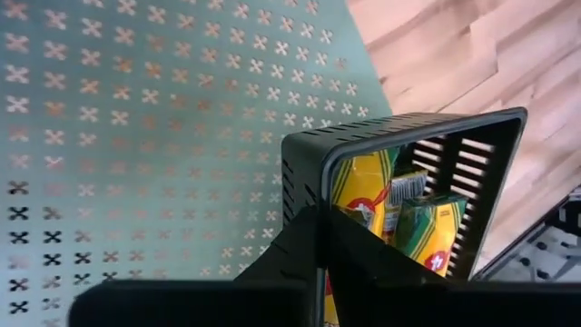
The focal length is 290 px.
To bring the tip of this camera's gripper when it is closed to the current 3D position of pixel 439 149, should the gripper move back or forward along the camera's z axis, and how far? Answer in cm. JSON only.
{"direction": "forward", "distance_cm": 5.1}

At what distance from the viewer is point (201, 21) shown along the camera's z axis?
261 millimetres

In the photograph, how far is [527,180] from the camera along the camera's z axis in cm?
55.5

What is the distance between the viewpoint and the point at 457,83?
0.408 m

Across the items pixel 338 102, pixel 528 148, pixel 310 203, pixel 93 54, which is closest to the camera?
pixel 310 203

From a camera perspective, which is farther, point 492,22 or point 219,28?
point 492,22

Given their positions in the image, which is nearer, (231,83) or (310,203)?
(310,203)

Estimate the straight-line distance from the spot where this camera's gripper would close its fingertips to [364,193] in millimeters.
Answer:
30

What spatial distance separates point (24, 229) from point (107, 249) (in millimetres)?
67

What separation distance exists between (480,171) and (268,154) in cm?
21.5

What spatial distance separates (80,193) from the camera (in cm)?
26.2

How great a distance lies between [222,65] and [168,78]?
0.167 feet

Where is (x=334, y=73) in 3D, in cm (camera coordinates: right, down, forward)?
(4.6, -10.4, 32.7)

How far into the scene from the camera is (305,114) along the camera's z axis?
0.328m

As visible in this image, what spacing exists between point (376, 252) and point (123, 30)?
0.268 meters

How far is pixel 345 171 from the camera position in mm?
126

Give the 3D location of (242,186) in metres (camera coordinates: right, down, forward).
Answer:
(-0.055, 0.022, 0.323)

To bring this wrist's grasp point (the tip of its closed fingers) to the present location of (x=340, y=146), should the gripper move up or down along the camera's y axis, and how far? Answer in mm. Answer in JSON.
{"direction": "up", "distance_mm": 26}

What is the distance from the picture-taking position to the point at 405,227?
0.475 feet

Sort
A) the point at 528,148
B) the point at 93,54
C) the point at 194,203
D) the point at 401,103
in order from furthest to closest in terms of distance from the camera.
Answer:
the point at 528,148
the point at 401,103
the point at 194,203
the point at 93,54

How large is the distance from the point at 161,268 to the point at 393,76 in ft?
1.141

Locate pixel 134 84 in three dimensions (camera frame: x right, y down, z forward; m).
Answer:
(-0.138, -0.071, 0.254)

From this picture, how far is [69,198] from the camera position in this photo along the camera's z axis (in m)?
0.260

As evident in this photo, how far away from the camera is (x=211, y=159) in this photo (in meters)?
0.301

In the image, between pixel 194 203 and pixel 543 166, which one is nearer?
pixel 194 203

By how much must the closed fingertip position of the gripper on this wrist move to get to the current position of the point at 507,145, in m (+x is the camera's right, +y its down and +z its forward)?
(0.093, -0.029, 0.029)

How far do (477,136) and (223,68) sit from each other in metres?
0.222
